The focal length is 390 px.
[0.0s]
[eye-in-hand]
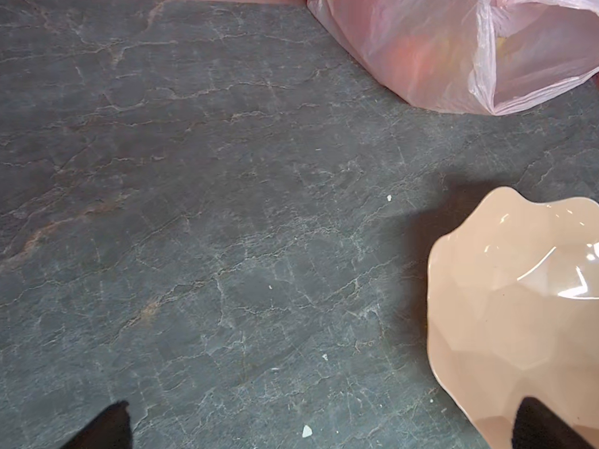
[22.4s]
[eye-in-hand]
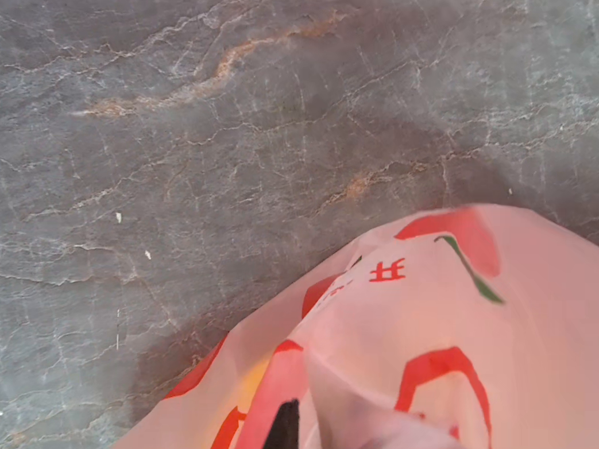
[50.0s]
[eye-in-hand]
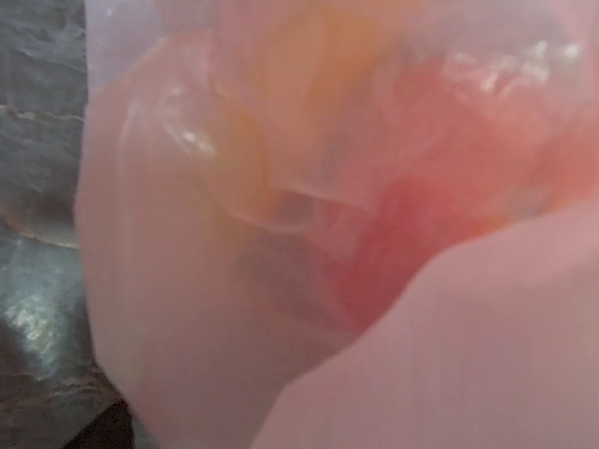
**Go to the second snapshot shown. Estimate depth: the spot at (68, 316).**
10.5 in

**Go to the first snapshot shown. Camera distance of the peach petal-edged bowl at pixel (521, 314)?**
16.4 in

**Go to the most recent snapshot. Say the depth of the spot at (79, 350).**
4.3 in

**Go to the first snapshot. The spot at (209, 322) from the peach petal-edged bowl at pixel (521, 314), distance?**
12.9 in

